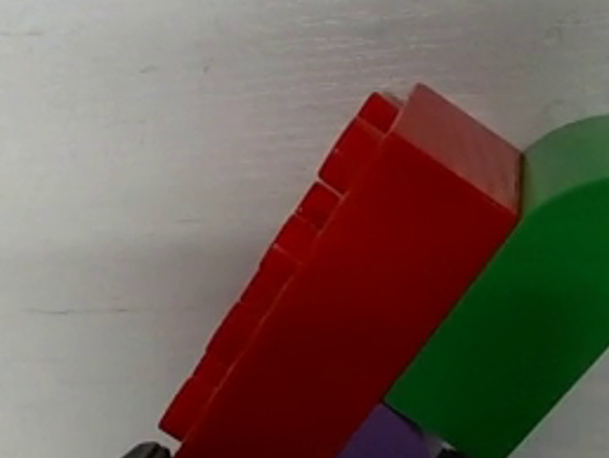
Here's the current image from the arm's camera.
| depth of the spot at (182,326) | 16.3 centimeters. |
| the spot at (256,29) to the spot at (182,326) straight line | 5.2 centimeters. |
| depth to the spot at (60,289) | 16.6 centimeters. |
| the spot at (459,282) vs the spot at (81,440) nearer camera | The spot at (459,282). |
